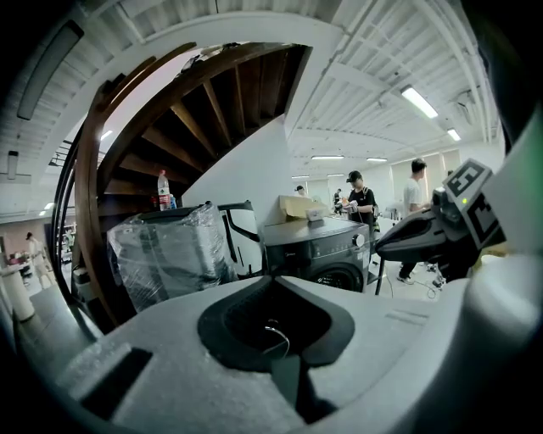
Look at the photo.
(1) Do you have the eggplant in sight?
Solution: Nope
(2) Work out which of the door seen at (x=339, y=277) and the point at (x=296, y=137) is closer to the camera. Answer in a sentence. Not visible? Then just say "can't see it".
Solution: Depth-wise, of the door seen at (x=339, y=277) and the point at (x=296, y=137), the nearer is the door seen at (x=339, y=277).
